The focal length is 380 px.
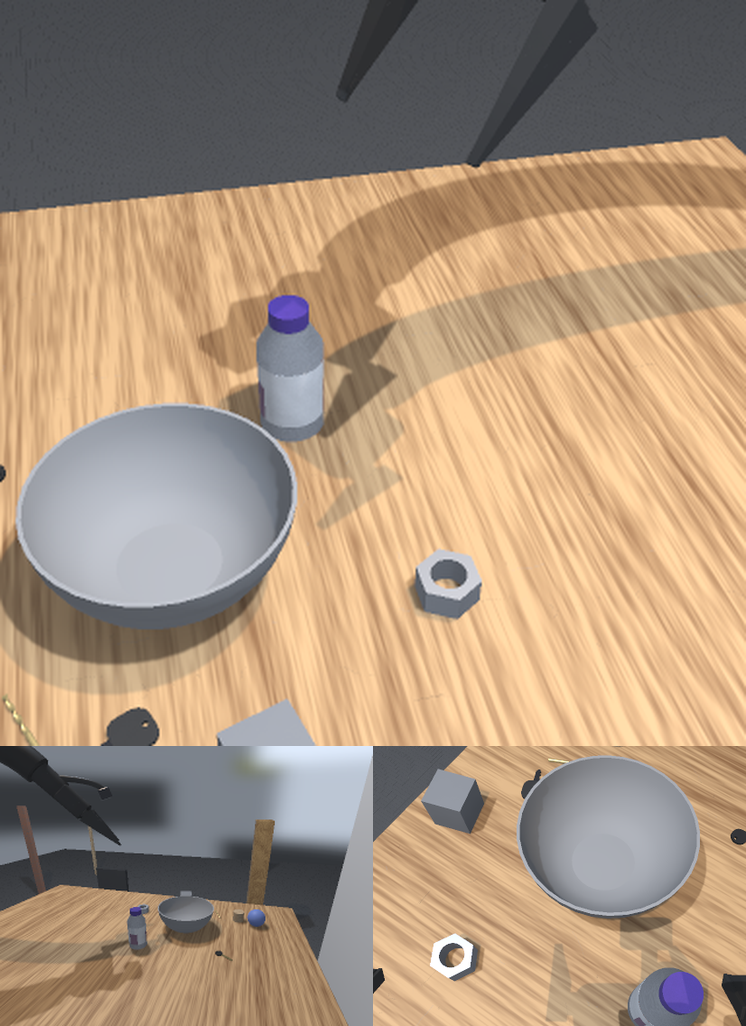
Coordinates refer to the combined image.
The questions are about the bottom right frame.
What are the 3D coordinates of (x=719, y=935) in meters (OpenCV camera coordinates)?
(0.172, 0.053, 0.392)

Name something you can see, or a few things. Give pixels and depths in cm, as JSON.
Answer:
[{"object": "bottle", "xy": [665, 1001], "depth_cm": 26.1}, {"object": "bowl", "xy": [608, 836], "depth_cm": 44.0}, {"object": "block", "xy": [453, 801], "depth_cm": 41.6}, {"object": "key", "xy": [743, 833], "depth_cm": 43.7}, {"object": "nut", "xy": [445, 950], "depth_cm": 38.3}]

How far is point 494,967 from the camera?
38.6 centimetres

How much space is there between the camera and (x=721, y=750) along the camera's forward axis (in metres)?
0.492

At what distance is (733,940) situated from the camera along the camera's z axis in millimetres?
389

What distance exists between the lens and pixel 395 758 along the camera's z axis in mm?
1557

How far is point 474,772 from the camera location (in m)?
0.486

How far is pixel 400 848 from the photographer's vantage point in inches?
17.54

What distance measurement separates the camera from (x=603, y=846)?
1.427 feet

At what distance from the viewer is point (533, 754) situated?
49.5 centimetres

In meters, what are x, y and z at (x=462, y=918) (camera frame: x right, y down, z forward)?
(-0.103, 0.036, 0.409)
